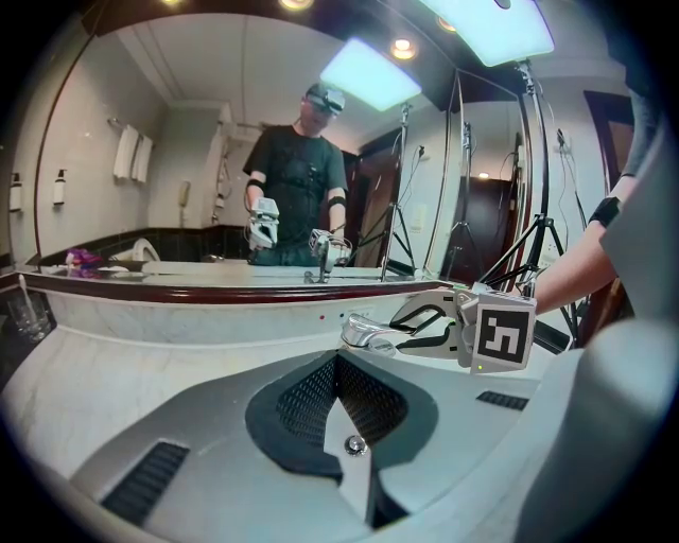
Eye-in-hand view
### Where along the depth axis is the faucet at (365, 333), counting from the camera? Answer in a sentence.
I'd estimate 10.4 in.

### From the camera, how far is the point at (307, 278)? Tell me briefly.
Roughly 20.6 in.

### Between the faucet at (365, 333) and the point at (261, 140), how far is it? Tell me briefly.
Around 38.7 in.

### Find the depth of the point at (427, 220). Answer in a sentence.
It's roughly 35.4 in from the lens.

